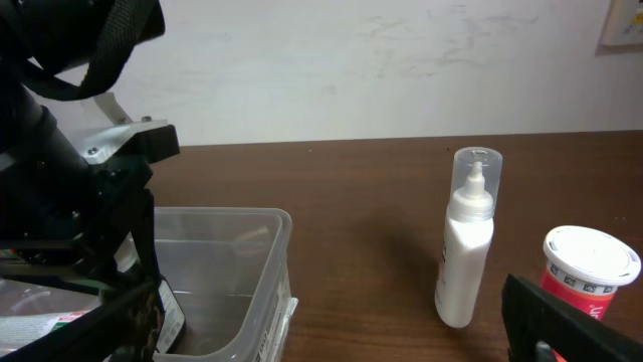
[request] Rotating the image by a half turn, which half holds the white cap @ (586, 251), left or right?
[reply] left
[request] To swap the white spray bottle @ (454, 312) and the white cap @ (586, 251), which way should someone at the camera slide the white cap @ (586, 251), left or right?
[reply] left
[request] Which image direction, left or right, takes a centred tool away from the container @ (222, 245)?
[reply] right
